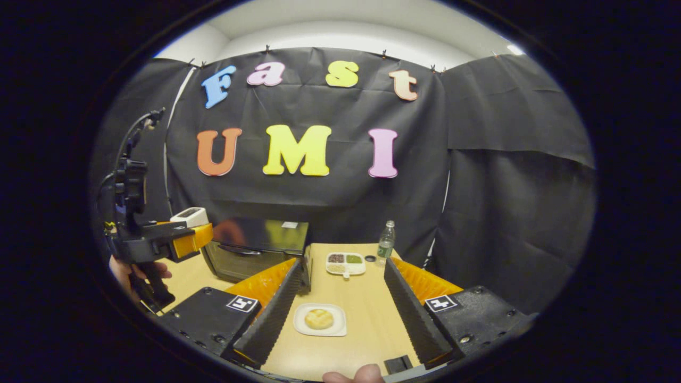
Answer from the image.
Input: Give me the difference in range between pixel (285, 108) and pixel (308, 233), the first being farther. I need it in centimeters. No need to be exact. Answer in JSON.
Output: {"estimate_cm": 25}
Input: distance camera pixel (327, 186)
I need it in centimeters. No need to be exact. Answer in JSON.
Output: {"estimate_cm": 89}
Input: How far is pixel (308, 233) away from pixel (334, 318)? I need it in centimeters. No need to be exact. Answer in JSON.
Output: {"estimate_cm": 32}
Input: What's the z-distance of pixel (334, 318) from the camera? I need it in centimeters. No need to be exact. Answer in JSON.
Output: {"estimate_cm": 35}
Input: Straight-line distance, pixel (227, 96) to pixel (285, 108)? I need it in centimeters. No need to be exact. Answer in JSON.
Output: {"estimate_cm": 42}
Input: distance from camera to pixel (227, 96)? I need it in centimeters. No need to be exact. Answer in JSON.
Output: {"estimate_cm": 69}
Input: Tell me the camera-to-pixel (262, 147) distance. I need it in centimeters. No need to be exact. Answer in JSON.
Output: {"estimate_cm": 82}
